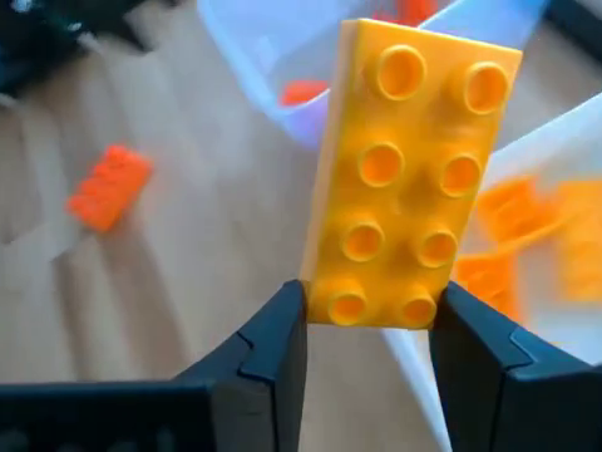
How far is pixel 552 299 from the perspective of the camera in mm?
211

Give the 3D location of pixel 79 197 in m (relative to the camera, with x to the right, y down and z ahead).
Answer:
(-0.176, -0.022, 0.333)

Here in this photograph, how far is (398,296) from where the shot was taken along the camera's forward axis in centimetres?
8.9

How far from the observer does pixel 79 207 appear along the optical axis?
12.96 inches

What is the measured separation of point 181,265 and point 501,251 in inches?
8.49

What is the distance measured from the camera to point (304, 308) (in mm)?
91

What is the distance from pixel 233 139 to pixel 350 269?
26.4cm

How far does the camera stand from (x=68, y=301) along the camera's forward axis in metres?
0.325

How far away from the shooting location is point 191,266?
30.0 centimetres

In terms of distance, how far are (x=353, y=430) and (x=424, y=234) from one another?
0.602 feet

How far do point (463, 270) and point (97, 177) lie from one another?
0.936 ft

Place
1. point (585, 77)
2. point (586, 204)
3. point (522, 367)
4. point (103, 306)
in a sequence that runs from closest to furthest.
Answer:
point (522, 367), point (586, 204), point (585, 77), point (103, 306)

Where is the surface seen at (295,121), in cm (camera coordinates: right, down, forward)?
(-0.3, -5.8, 22.7)

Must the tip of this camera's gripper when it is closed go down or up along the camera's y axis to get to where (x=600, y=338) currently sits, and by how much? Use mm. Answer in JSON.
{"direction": "down", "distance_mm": 39}

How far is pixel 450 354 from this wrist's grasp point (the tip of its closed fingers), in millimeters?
33

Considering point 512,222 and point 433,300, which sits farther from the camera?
point 512,222

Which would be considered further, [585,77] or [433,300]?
[585,77]

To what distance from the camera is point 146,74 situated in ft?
1.291

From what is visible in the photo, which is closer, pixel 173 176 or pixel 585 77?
pixel 585 77

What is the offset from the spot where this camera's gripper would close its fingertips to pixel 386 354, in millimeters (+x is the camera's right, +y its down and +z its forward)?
(34, 57, 128)

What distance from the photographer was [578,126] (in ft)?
0.672

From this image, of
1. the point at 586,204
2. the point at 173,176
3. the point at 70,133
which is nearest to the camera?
the point at 586,204

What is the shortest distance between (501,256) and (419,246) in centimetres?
15.4

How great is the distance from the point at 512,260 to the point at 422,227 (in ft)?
0.537

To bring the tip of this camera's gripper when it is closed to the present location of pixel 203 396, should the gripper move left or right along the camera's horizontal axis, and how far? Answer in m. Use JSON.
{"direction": "left", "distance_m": 0.027}

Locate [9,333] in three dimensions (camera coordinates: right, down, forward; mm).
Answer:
(-229, 85, 332)

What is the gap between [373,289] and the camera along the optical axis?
0.290 feet
